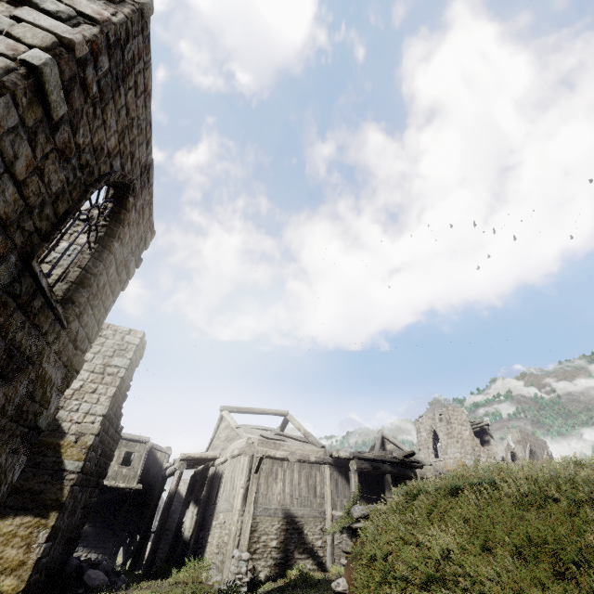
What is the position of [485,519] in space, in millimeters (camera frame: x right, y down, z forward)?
(1980, 2330, 3113)

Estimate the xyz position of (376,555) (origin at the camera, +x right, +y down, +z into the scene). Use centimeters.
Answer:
(99, 324, 372)

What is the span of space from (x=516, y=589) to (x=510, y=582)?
53 millimetres

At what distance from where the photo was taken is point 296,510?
1470 cm

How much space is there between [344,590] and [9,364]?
6.15m

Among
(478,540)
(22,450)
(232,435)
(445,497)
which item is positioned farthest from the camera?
(232,435)

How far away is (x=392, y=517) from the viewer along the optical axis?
4.16 m

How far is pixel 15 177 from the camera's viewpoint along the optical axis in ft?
11.4

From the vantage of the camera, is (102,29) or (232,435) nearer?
(102,29)

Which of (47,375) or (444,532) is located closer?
(444,532)

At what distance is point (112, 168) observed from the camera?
571 centimetres

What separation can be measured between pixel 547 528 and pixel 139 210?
9.26m

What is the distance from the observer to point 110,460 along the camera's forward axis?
16016 millimetres

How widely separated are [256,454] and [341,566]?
716 centimetres

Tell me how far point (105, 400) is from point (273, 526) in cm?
957

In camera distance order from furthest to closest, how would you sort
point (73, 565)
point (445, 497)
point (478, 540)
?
point (73, 565) > point (445, 497) > point (478, 540)

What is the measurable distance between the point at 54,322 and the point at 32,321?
0.70 m

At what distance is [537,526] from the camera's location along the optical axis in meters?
2.60

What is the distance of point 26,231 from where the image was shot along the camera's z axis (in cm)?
394

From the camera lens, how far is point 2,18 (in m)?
3.44

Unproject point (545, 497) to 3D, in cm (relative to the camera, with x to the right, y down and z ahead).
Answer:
(241, 195, 288)

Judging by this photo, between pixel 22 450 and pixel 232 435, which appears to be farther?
pixel 232 435

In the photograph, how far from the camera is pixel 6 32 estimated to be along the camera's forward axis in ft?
10.9
